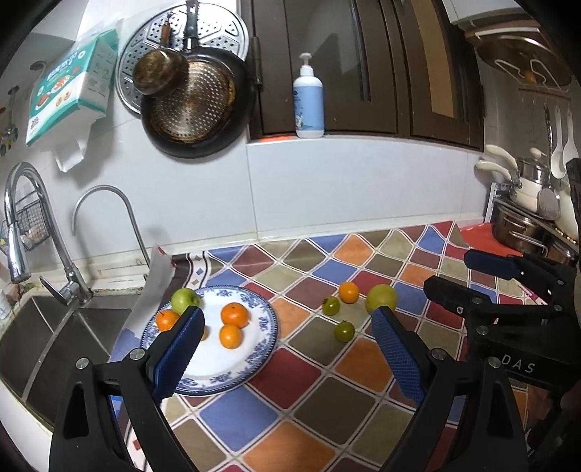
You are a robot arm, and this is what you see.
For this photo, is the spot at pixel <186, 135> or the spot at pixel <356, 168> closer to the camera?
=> It's the spot at pixel <186, 135>.
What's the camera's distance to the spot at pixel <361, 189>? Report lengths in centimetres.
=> Its depth is about 45.8 centimetres.
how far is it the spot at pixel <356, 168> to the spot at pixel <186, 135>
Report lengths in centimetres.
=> It's about 34.4 centimetres.
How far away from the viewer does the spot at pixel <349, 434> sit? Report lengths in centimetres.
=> It's roughly 16.3 centimetres from the lens.
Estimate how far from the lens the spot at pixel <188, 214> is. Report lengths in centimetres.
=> Approximately 44.0 centimetres.
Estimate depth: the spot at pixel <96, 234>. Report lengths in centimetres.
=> I'd say 42.1 centimetres.
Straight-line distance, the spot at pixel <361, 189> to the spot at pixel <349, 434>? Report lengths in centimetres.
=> Approximately 44.5 centimetres.
